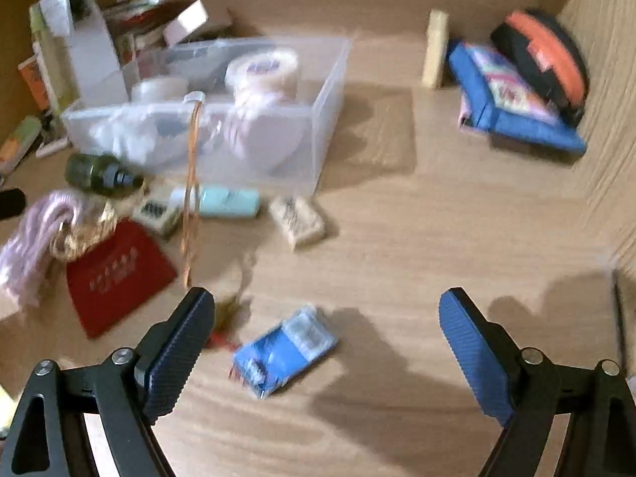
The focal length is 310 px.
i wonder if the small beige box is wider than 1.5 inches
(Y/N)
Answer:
N.
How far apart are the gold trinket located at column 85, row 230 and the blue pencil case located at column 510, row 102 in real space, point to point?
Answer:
14.5 inches.
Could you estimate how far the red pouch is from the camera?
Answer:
6.6 inches.
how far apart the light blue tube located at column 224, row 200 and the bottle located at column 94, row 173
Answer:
5.0 inches.
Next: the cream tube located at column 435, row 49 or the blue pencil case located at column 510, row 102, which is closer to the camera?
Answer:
The blue pencil case.
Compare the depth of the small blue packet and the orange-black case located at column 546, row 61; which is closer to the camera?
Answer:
The small blue packet.
